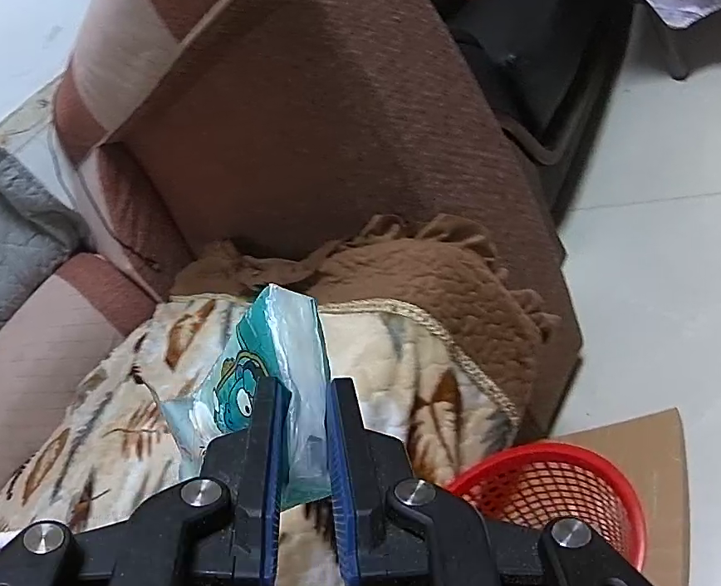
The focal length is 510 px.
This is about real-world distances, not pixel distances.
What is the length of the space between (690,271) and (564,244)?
1.060 ft

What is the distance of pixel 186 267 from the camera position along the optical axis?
99.6 cm

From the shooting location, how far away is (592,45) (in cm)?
122.7

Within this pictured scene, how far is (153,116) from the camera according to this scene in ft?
2.520

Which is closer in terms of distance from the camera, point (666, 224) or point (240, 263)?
point (240, 263)

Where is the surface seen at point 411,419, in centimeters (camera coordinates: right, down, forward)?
(4.8, 11.4, 45.3)

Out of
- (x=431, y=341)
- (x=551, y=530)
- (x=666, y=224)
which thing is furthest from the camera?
(x=666, y=224)

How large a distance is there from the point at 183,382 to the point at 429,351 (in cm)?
35.7

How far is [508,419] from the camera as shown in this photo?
51.2cm

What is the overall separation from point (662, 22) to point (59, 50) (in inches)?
67.66

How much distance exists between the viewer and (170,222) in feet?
3.442

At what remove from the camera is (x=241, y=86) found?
23.39 inches

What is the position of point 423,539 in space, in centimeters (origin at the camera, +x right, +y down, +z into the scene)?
(1.1, 3.9, 7.4)

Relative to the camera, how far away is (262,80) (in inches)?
22.16

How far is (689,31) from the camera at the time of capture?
1339 mm

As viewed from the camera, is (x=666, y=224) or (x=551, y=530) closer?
(x=551, y=530)

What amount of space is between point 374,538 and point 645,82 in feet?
5.500

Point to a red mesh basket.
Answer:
[564,504]
